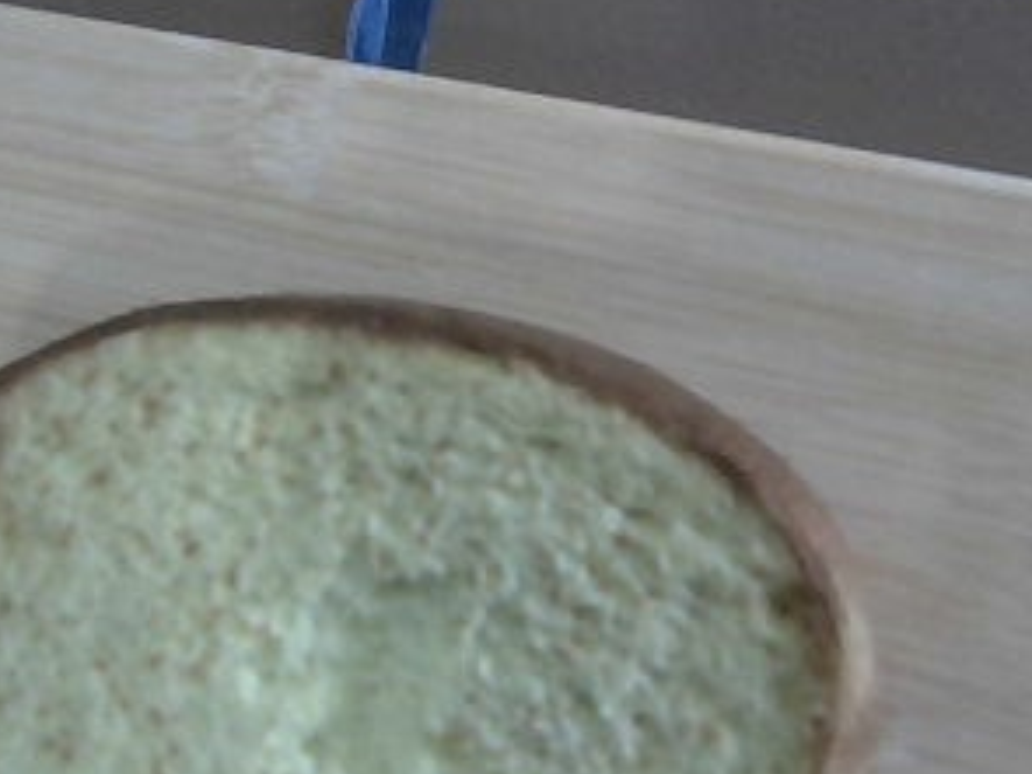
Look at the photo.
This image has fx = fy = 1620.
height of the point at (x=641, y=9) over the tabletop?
0.00 m
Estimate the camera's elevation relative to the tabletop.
0.19 m
